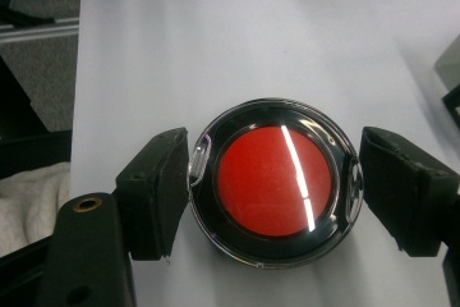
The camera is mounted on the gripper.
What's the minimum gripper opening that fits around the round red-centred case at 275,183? ~5.6 cm.
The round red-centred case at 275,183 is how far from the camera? ~8.7 cm.
